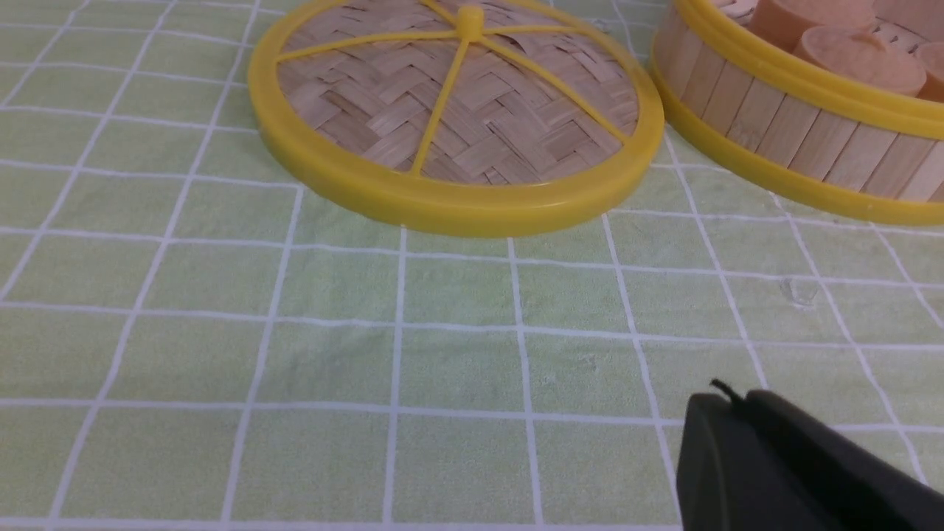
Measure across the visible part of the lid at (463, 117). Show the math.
Physical size ≈ 20.8 cm
Edge pixels: (259, 117), (661, 117)
Size in the image = 661 - 259 = 402 px
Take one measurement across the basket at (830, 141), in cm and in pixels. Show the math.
Physical size ≈ 6.5 cm
Edge pixels: (766, 188), (830, 72)
Size in the image = √((830 - 766)² + (188 - 72)²) = 132 px
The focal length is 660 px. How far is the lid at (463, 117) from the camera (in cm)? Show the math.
Distance = focal length · physical size / size in the image = 660 · 20.8 / 402 = 34.1 cm
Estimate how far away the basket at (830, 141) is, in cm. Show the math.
Distance = focal length · physical size / size in the image = 660 · 6.5 / 132 = 32.5 cm
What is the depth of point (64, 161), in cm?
29.5
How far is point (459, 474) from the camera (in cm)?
21.7
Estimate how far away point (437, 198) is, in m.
0.29
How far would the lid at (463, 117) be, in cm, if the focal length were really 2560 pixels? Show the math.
Distance = focal length · physical size / size in the image = 2560 · 20.8 / 402 = 132.5 cm
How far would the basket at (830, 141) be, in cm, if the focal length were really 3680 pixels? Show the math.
Distance = focal length · physical size / size in the image = 3680 · 6.5 / 132 = 181.2 cm
